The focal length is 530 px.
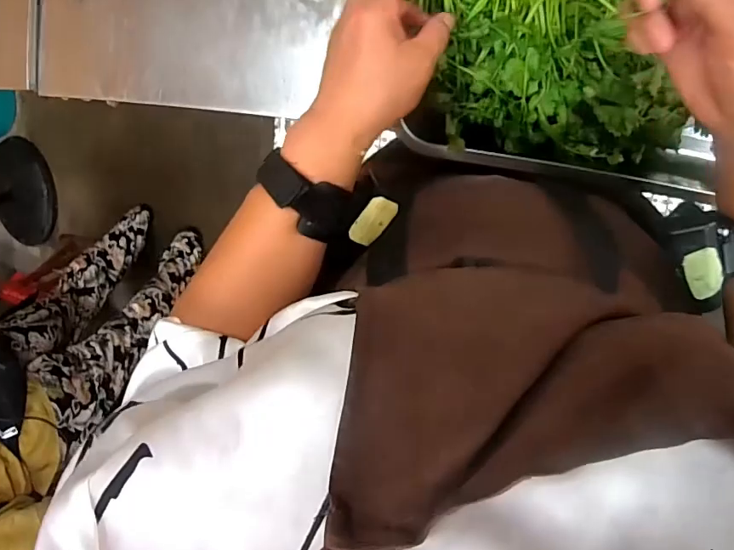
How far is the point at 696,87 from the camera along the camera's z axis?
0.748ft

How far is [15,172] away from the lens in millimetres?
1621

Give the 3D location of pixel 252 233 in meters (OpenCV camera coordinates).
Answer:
(-0.072, -0.025, 0.321)

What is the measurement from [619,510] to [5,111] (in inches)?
83.29

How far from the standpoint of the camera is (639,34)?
0.212 metres

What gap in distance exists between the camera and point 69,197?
1.597 m

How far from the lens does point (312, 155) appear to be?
0.309 m

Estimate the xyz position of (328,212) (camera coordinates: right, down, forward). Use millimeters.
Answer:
(-24, -39, 329)

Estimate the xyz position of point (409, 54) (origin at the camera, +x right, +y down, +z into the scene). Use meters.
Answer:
(0.025, -0.136, 0.303)

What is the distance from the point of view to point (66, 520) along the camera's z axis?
14.4 cm

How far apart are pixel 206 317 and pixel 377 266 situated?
11.6cm

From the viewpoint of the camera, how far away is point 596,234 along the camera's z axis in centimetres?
32.9

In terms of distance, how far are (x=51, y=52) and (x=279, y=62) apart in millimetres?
354

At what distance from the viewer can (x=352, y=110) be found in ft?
0.996

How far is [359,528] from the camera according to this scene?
14.7 cm
